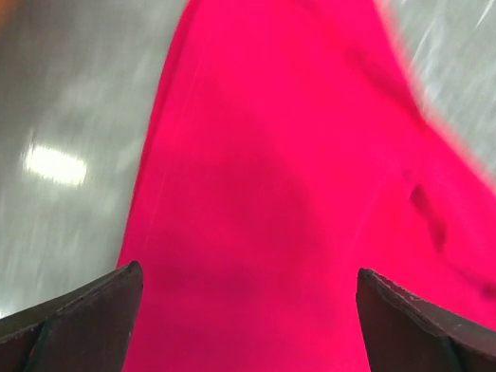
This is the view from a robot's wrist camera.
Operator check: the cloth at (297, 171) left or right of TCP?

Right

